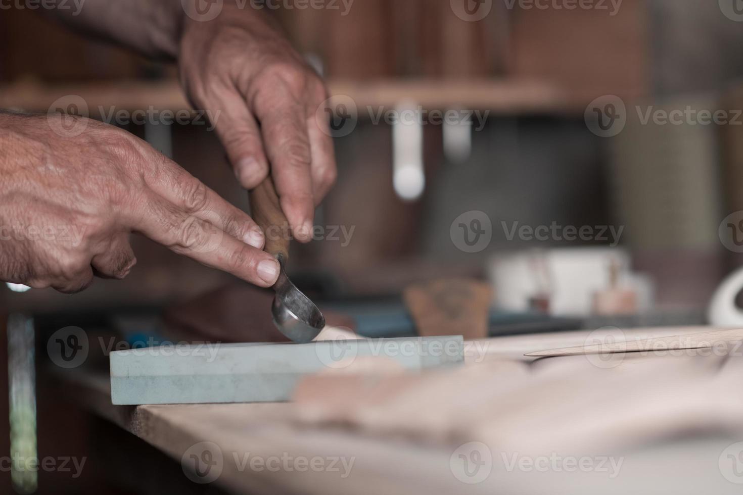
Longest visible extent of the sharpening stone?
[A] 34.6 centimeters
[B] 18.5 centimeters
B

